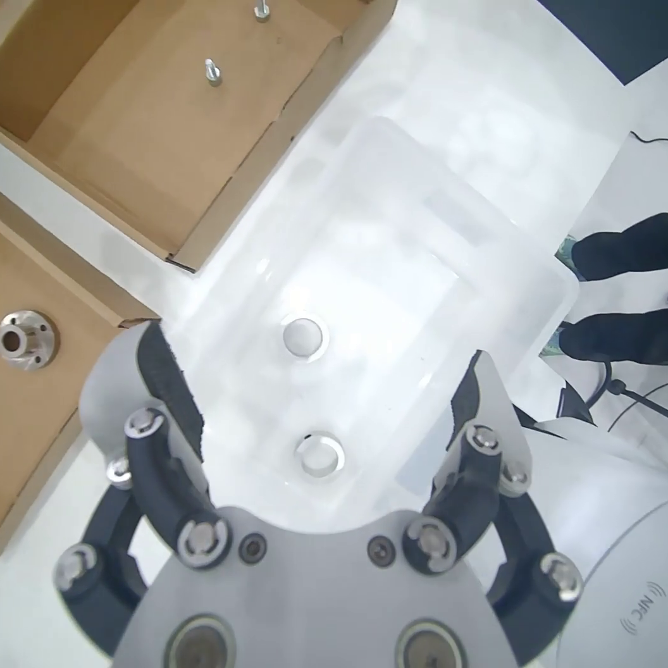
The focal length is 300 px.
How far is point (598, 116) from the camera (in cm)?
30.0
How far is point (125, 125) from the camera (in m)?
0.265
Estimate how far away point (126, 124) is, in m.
0.265
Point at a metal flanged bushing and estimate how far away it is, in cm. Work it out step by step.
Position in the image: (26, 334)
Edges: (27, 310), (27, 370)
Span in the image = 370 − 310 = 60 px
Physical span ≈ 5.5 cm
Distance = focal length × physical span ÷ span in the image = 300 × 5.5 ÷ 60 = 27.5 cm
